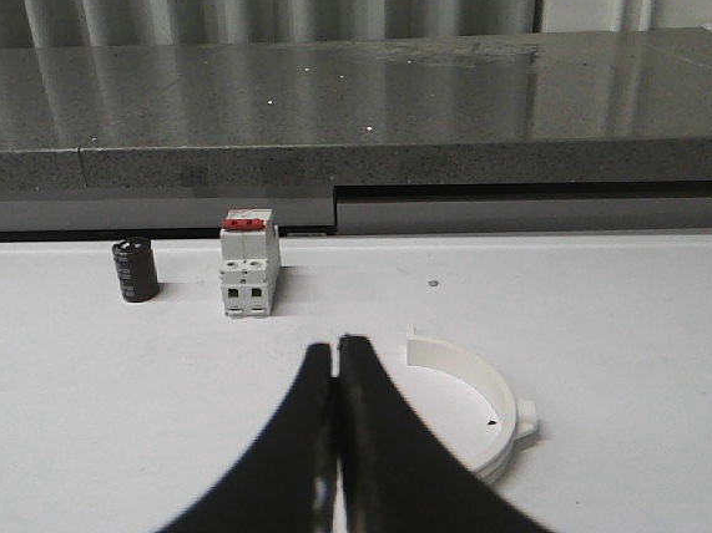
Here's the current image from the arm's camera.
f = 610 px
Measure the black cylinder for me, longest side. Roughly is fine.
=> 5 centimeters.
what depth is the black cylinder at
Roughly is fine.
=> 49 centimeters.
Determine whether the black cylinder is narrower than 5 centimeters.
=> Yes.
